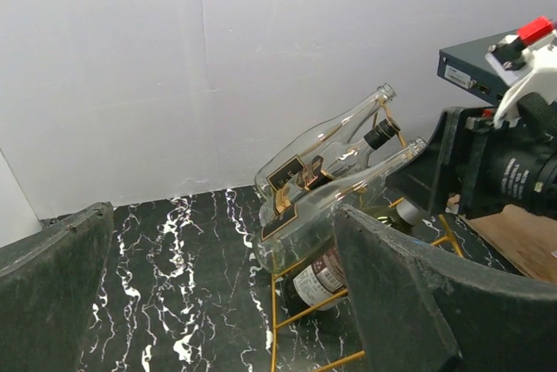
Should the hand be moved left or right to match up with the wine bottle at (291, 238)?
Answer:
Right.
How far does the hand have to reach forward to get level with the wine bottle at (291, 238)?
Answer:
0.20 m.
